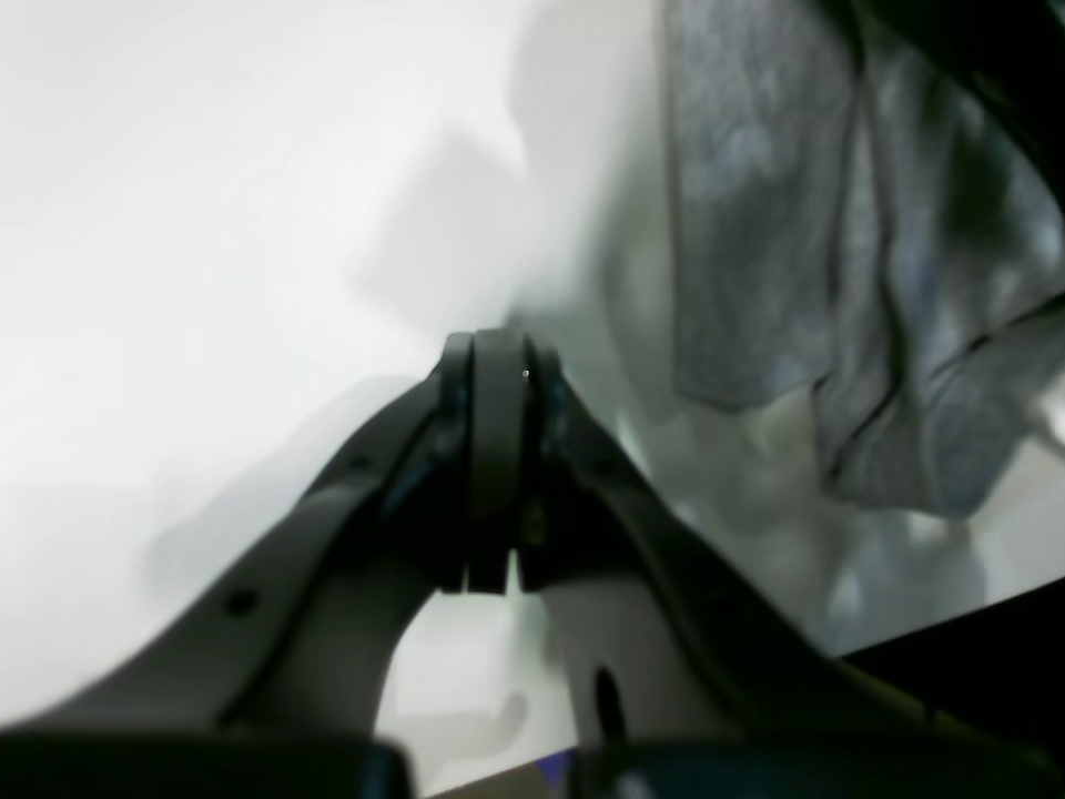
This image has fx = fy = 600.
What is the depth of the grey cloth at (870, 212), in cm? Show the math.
True size: about 12.5 cm
Edge pixels: (718, 406), (967, 90)
Size in the image = sqrt((967 - 718)^2 + (406 - 90)^2) = 402 px
Distance = focal length * true size / size in the image = 600 * 12.5 / 402 = 18.7 cm
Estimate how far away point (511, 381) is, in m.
0.103
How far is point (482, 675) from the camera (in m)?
0.178
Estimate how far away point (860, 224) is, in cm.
19.0
